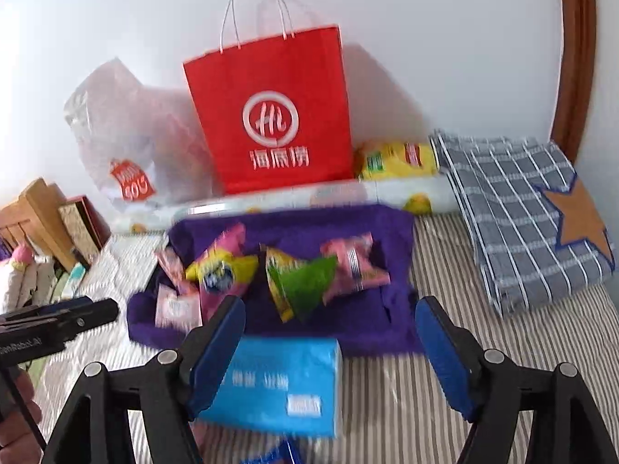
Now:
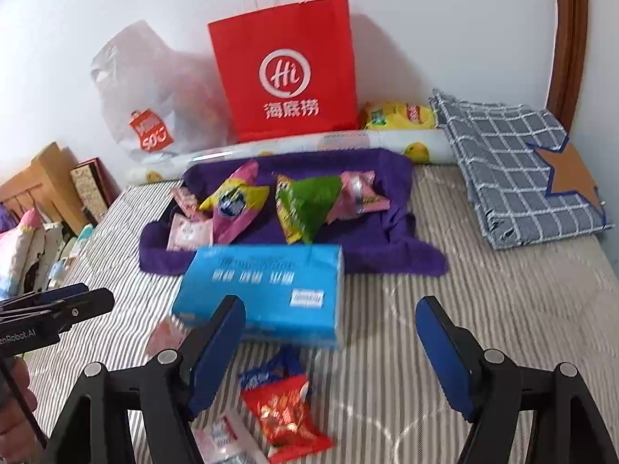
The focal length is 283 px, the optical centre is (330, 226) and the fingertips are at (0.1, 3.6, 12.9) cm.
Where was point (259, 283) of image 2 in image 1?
[253, 386]
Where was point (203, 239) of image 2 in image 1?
[191, 316]
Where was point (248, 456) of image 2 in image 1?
out of view
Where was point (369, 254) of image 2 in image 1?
[367, 341]
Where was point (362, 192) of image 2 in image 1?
[360, 267]
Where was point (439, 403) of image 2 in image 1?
out of view
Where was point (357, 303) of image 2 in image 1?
[356, 388]
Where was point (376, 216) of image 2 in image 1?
[375, 291]
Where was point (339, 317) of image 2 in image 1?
[337, 409]
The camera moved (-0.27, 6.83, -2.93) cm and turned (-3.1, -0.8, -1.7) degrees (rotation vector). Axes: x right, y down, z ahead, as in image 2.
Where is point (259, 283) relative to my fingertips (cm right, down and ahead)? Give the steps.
Match in image 1: (253, 386)
Lens distortion: too large to triangulate
Depth by eye: about 23.6 cm
Right of the camera: about -6.2 cm
Down from the camera: about 4.9 cm
Offset = (right, down, depth) - fingertips = (-6.2, 4.9, 23.6) - (0.1, 3.6, 12.9) = (-6.3, 1.3, 10.7) cm
Between the fingers? no
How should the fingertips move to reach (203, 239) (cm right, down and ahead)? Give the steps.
Match in image 1: (191, 316)
Lens distortion: too large to triangulate
Depth by eye: about 33.1 cm
Right of the camera: about -16.0 cm
Down from the camera: about 1.6 cm
Offset = (right, down, depth) - fingertips = (-16.0, 1.6, 33.1) - (0.1, 3.6, 12.9) = (-16.1, -2.0, 20.2) cm
Between the fingers? no
